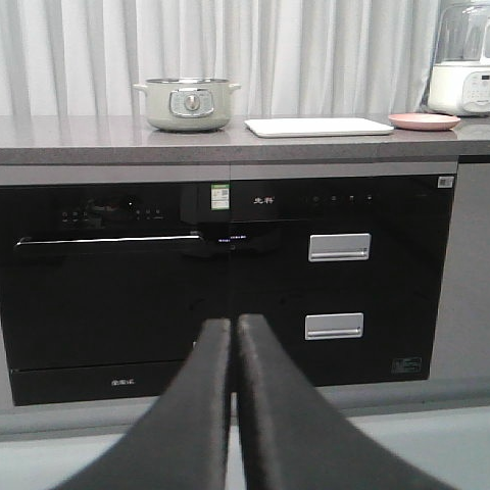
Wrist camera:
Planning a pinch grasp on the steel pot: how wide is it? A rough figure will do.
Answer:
approx. 13 centimetres
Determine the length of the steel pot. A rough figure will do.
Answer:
approx. 23 centimetres
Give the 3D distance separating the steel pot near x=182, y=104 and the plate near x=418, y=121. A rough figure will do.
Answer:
approx. 65 centimetres
